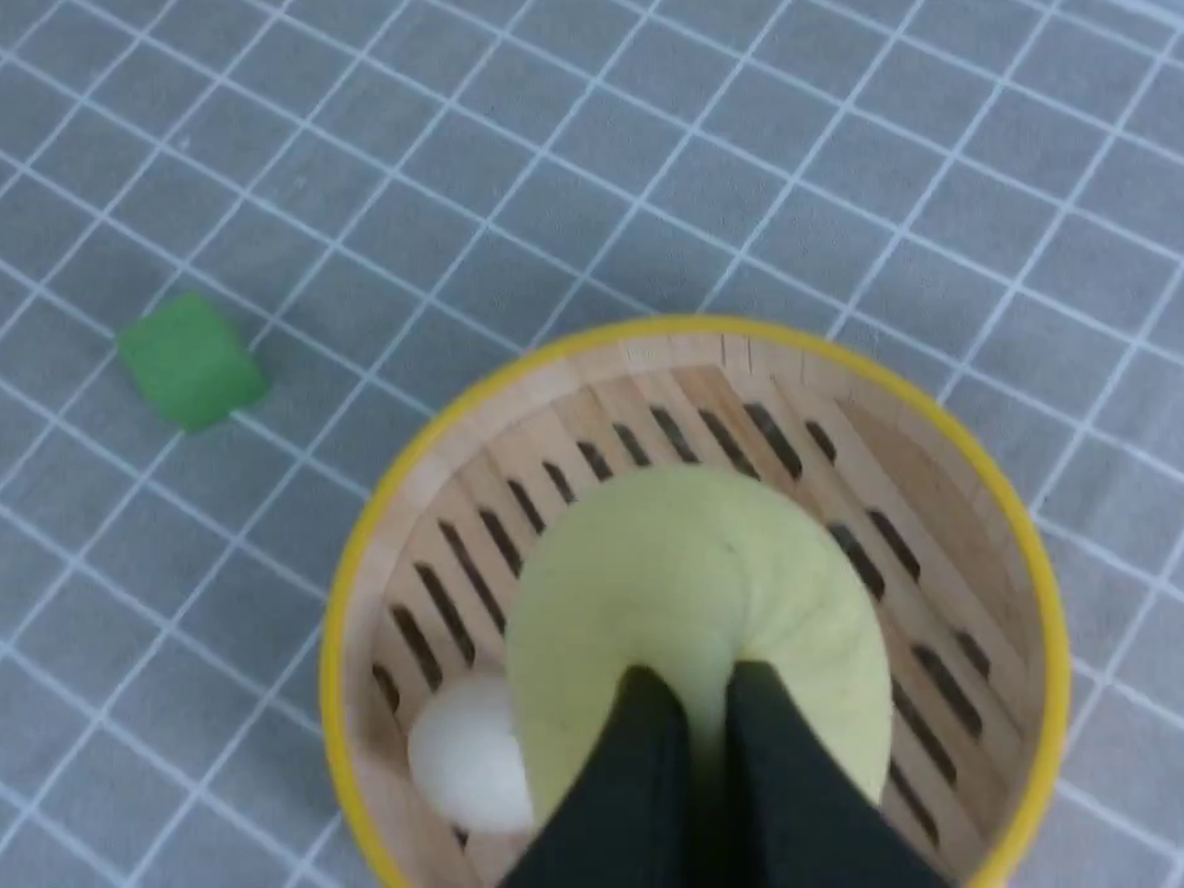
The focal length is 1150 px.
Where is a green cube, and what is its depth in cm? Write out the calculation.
Position in the image: (183, 352)
Endpoints: (155, 310), (223, 417)
Apparent span = sqrt((223 - 155)^2 + (417 - 310)^2) = 127 px
Real span ≈ 4.8 cm
Depth = focal length * real span / apparent span = 1150 * 4.8 / 127 = 43.5 cm
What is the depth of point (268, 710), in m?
0.428
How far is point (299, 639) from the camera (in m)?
0.435
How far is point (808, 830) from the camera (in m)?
0.083
